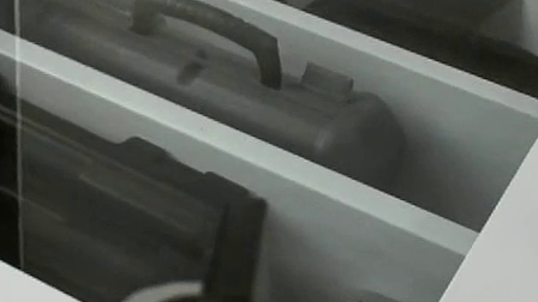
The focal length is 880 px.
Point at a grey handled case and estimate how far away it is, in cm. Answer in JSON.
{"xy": [323, 120], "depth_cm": 68.5}
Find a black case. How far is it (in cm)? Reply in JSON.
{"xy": [121, 222], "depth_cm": 55.6}
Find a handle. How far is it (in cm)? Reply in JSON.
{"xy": [159, 2], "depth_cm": 76.4}
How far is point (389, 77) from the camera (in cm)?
71.8
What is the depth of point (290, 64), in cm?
71.6
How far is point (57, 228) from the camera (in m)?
0.575
